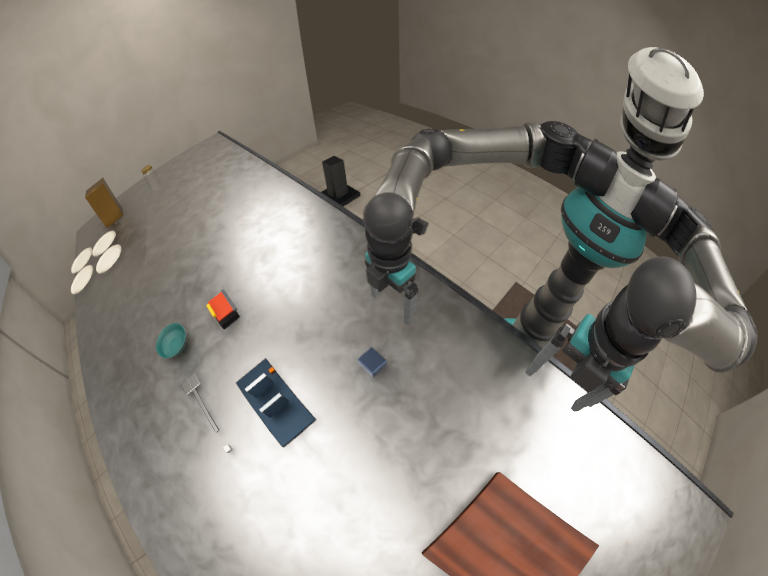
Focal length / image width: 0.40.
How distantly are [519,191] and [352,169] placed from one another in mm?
1521

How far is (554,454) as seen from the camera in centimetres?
53.3

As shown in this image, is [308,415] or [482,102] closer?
[308,415]

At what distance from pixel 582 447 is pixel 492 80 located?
3.33m

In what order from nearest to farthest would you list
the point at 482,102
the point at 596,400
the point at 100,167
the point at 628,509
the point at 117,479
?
the point at 596,400 < the point at 628,509 < the point at 117,479 < the point at 100,167 < the point at 482,102

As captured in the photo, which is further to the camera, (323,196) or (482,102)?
(482,102)

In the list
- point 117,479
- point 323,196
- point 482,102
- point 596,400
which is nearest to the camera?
point 596,400

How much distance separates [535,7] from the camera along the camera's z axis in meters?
1.66

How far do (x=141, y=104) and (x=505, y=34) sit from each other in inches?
127.76

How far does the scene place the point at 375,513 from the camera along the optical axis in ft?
1.61

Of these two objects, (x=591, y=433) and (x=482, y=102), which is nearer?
(x=591, y=433)

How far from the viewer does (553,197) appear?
238.0cm

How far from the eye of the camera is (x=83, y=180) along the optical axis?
1.41 meters

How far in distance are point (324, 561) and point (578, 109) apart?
339.1 cm

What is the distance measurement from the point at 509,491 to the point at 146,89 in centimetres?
291.3

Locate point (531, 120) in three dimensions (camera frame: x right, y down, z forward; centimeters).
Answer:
(152.2, -172.9, 256.1)

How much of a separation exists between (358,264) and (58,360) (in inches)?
107.50

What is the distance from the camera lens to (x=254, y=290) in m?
0.82

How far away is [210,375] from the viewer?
67.0 centimetres

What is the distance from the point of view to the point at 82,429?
1225 mm

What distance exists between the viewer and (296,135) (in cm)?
274.9

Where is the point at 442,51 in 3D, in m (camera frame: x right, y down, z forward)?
(0.663, -2.680, 2.684)

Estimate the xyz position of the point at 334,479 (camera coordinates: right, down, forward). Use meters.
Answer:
(-0.102, 0.394, 0.536)
